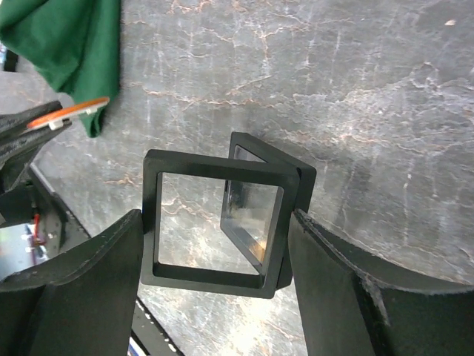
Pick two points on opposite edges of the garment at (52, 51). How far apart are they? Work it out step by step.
Real size ≈ 9.7 cm
Edges: (13, 51), (118, 51)
Apparent size = 118 − 13 = 105 px
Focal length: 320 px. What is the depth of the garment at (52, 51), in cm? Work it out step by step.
Depth = focal length × real size / apparent size = 320 × 9.7 / 105 = 29.6 cm
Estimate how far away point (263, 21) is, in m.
0.192
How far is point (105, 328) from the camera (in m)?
0.092
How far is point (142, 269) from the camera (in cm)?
15.8
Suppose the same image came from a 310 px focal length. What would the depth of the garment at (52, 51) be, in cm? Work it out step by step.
Depth = focal length × real size / apparent size = 310 × 9.7 / 105 = 28.6 cm
